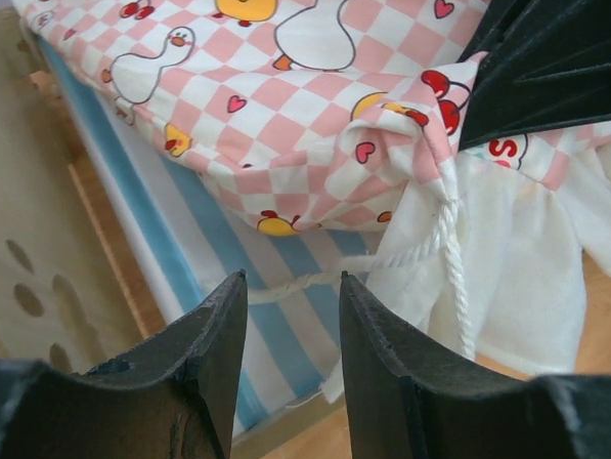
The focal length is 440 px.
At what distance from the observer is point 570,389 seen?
33mm

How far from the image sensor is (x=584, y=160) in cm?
27.2

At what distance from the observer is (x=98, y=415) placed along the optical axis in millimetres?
41

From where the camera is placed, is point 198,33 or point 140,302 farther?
point 140,302

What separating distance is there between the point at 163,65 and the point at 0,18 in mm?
198

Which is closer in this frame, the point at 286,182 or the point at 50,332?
the point at 50,332

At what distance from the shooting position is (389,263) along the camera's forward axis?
6.64 inches

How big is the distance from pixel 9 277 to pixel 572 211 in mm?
289

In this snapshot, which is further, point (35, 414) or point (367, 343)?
point (367, 343)

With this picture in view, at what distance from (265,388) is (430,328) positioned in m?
0.13

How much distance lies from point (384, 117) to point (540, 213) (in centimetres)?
9.9

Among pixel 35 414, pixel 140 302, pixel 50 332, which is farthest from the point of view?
pixel 140 302

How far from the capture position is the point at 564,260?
20.4cm

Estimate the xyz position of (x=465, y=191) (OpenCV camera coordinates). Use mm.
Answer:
(65, -16, 181)

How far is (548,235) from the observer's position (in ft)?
0.67

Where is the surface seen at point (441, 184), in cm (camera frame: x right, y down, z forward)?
(4.5, -1.5, 14.8)

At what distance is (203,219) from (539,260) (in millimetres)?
208

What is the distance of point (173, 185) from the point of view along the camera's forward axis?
1.030 feet

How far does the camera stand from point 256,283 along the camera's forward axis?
0.30 metres

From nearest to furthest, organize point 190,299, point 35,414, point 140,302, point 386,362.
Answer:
1. point 35,414
2. point 386,362
3. point 190,299
4. point 140,302

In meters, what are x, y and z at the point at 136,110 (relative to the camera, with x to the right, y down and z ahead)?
(-0.089, -0.063, 0.231)

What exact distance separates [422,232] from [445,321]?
0.134 ft

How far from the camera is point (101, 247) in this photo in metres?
0.33
